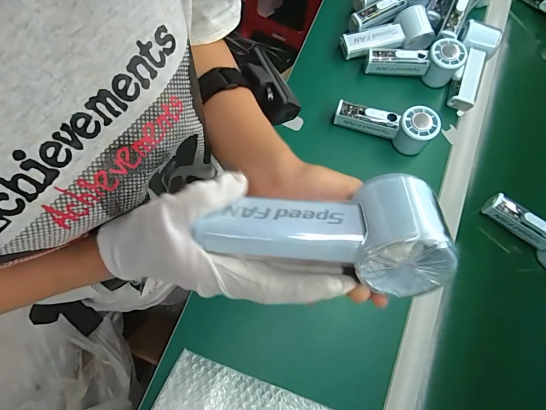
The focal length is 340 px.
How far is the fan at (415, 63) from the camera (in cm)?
59.5
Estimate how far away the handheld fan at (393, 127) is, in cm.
55.3
